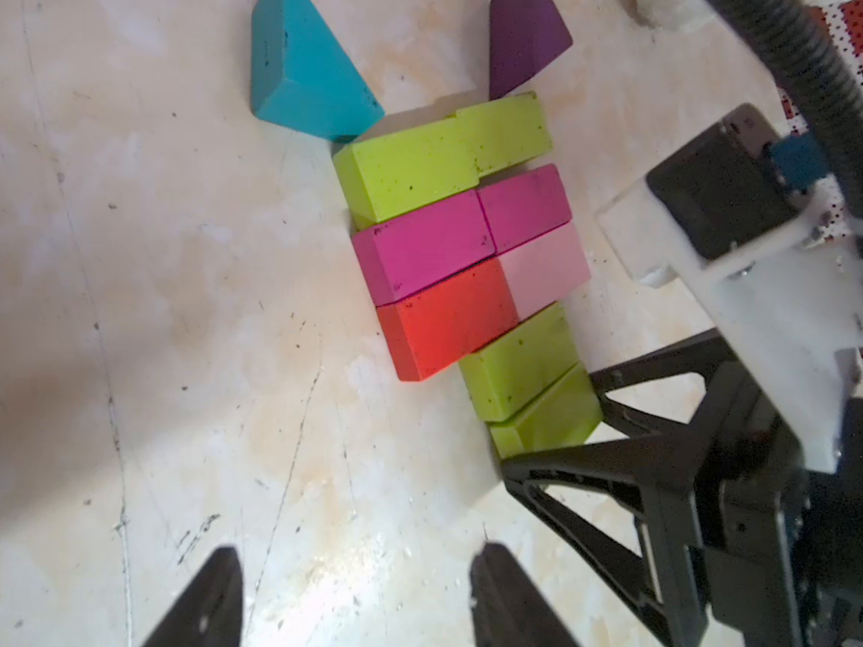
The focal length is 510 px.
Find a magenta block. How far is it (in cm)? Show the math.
Position in the image: (416, 249)
Endpoints: (411, 212), (438, 282)
Span in pixels = sqrt((438 - 411)^2 + (282 - 212)^2) = 75 px
Real span: about 2.8 cm
Depth = focal length * real span / span in pixels = 510 * 2.8 / 75 = 19.0 cm
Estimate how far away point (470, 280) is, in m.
0.213
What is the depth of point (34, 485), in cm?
13.7
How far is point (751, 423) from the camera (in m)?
0.157
